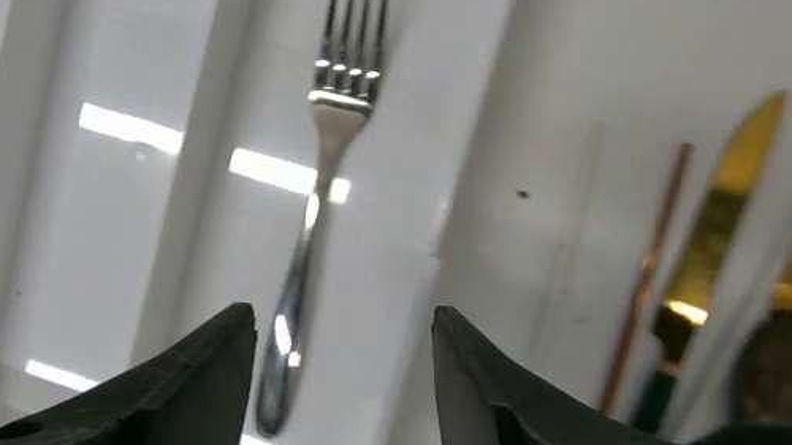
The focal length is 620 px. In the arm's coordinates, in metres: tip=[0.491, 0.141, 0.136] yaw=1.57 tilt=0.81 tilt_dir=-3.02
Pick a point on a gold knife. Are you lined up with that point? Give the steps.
Gold knife: at (685, 306)
Going straight down, the gripper lands at: (389, 267)
Error right in the image ≈ 0.118 m
Error up in the image ≈ -0.014 m
Image right, in the arm's axes = (cos(yaw), sin(yaw)) = (cos(1.57), sin(1.57)) = (0.001, 1.000)
Image up, in the arm's axes = (-sin(yaw), cos(yaw)) = (-1.000, 0.001)
Move = error right × image right + error up × image up = 0.118 × (0.001, 1.000) + (-0.014) × (-1.000, 0.001) = (0.014, 0.118) m
Target = tip + move = (0.491, 0.141) + (0.014, 0.118) = (0.505, 0.259) m
Length of the move = √(0.014² + 0.118²) = 0.119 m
Lined up (within 0.02 m)? 0.119 ≥ 0.02, so no
